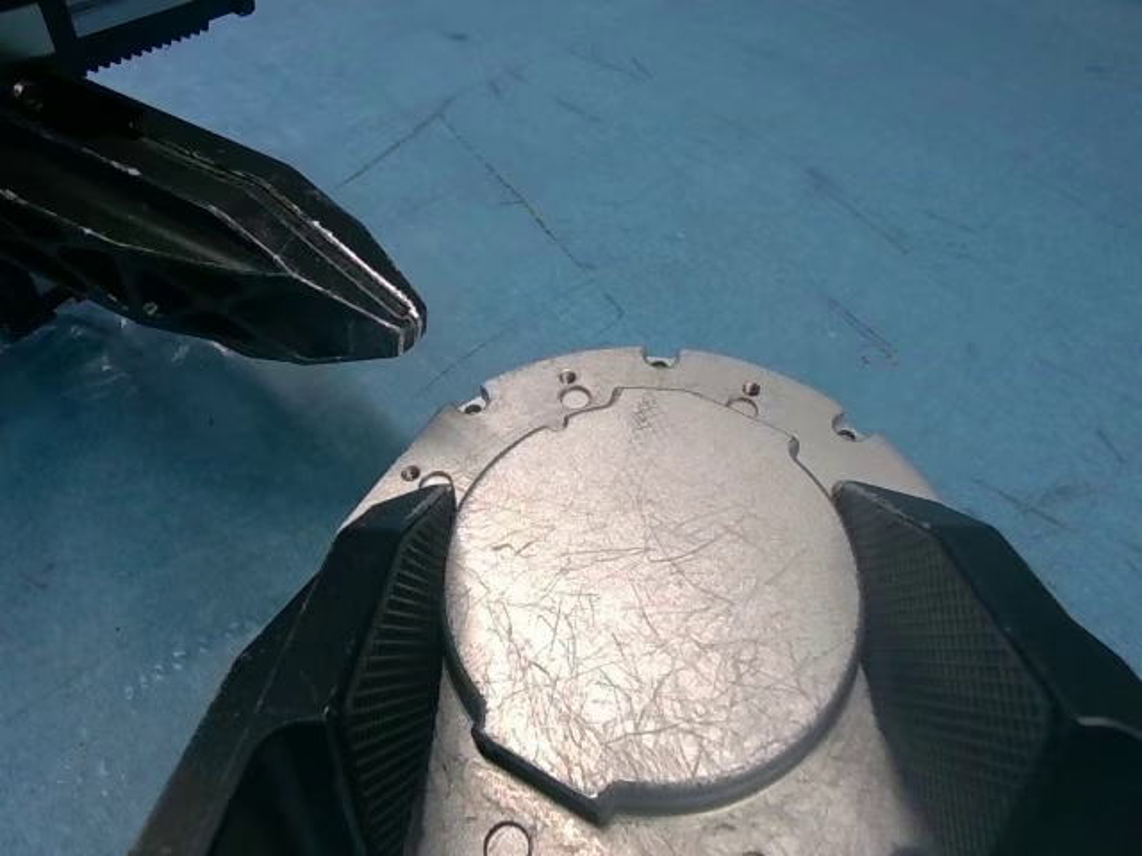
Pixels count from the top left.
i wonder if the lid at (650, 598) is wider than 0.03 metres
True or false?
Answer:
True.
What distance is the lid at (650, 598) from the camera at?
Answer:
Roughly 0.090 metres.
